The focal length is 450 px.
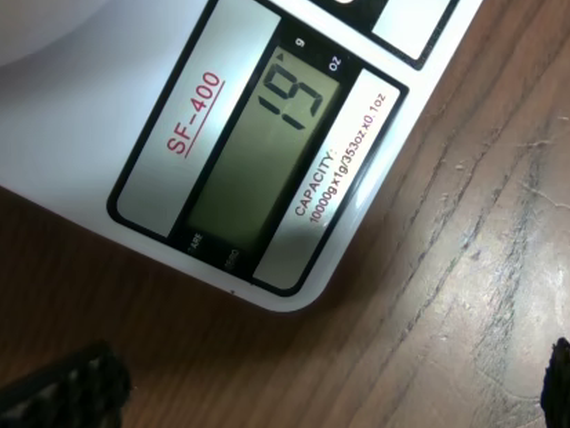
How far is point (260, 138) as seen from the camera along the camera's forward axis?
12.1 cm

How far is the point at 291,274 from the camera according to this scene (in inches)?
5.05

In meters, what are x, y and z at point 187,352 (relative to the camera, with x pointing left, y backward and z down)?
(0.031, -0.149, 0.045)

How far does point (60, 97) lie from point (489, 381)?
0.510 feet

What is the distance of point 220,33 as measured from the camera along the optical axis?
116 mm

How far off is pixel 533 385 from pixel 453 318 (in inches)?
1.55

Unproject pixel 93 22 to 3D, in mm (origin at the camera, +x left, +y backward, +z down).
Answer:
(46, -114, -46)

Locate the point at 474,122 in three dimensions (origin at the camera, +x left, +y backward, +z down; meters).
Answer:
(-0.060, -0.137, -0.029)

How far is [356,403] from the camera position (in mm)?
149

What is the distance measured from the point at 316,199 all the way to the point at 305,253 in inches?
0.62

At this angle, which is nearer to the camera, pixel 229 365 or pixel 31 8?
pixel 31 8

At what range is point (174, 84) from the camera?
117mm

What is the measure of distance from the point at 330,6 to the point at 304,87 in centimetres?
2.2

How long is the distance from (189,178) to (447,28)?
0.08 metres

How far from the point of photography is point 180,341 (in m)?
0.15

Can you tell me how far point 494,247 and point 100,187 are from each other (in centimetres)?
12.0

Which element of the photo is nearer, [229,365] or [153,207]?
[153,207]

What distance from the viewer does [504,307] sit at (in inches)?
5.67

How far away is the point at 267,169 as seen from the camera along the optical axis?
0.403ft

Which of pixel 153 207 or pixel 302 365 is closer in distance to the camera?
pixel 153 207

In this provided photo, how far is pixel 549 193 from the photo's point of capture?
0.456ft
